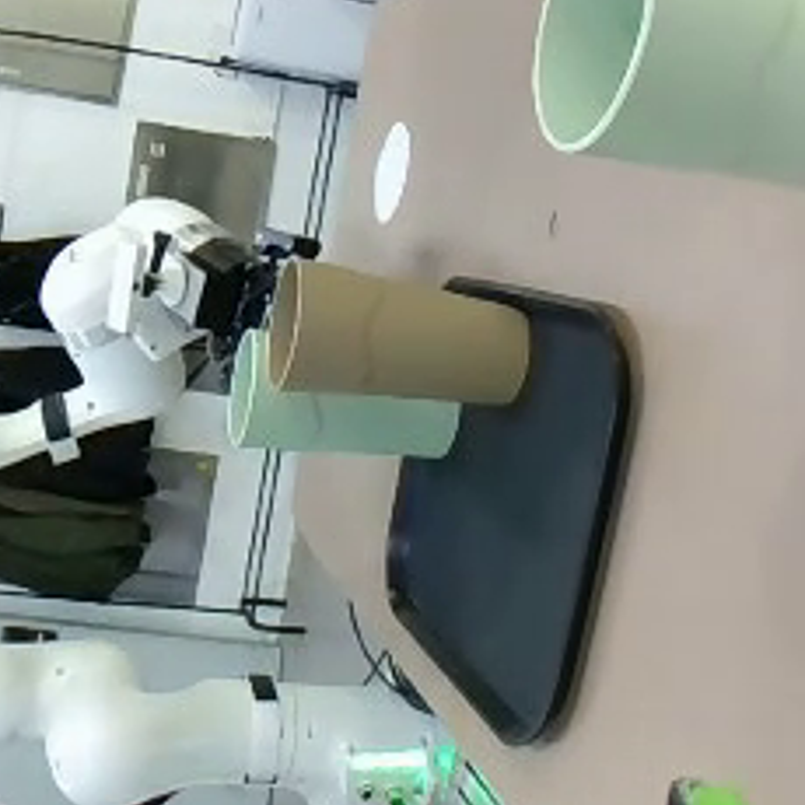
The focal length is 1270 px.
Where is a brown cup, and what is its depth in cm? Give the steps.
Position in the image: (355, 334)
Edges: (396, 395), (404, 283)
Apparent size = √((404 - 396)² + (395 - 283)²) = 112 px
True size ≈ 7.0 cm
Distance from the camera = focal length · true size / apparent size = 1270 · 7.0 / 112 = 79.4 cm
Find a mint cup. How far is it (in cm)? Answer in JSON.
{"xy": [687, 47], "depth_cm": 35.7}
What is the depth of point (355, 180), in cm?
130.9
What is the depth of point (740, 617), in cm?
54.3
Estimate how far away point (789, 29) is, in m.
0.364
